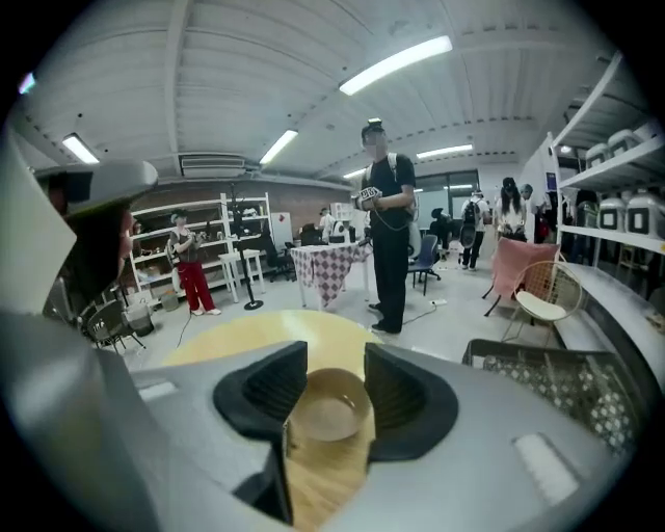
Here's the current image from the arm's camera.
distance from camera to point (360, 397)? 7.7 inches
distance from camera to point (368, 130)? 35.1 inches
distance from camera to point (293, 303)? 85.5 inches
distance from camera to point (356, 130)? 95.7 inches
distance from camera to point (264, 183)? 150.2 inches
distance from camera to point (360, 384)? 7.8 inches
